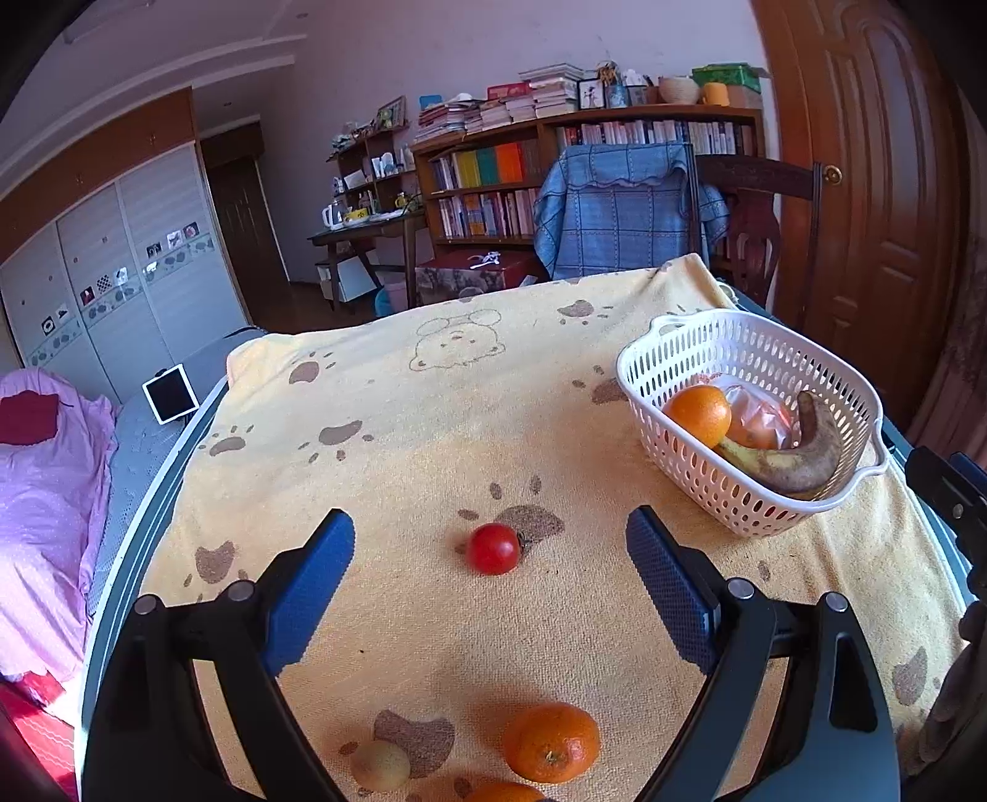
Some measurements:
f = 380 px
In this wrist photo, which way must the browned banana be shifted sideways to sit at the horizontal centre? Left
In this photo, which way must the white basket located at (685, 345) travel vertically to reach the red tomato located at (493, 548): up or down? Down
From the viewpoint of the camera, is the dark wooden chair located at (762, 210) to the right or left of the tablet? Right
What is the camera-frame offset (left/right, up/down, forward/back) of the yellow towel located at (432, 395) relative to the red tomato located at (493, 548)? Left 2.1 in; up 3.4 in; forward 5.9 in
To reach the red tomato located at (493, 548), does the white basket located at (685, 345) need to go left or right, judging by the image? Left
